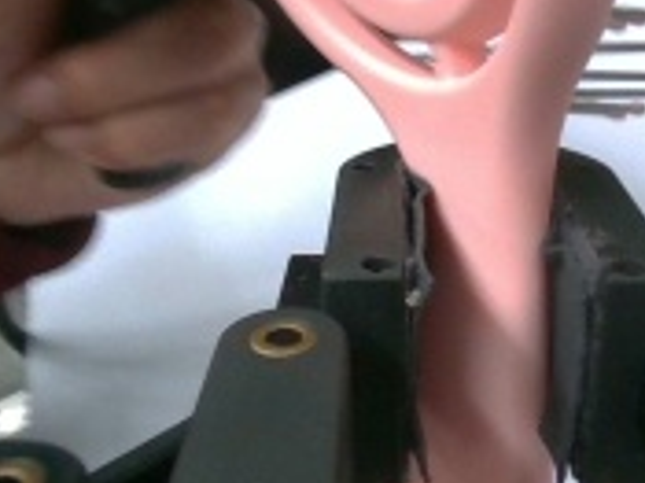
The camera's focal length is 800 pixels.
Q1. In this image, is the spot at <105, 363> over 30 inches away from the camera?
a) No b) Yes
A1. a

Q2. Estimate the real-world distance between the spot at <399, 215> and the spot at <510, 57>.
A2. 0.8 inches.

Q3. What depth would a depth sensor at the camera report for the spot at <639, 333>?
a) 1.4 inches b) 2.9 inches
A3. b

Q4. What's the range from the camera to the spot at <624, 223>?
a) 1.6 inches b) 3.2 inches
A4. b

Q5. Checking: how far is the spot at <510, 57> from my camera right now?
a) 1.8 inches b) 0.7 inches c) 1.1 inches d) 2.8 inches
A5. d

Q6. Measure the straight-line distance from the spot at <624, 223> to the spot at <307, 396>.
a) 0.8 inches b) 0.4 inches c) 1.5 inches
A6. c

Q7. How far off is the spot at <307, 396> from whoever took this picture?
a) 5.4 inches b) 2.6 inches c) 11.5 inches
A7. b

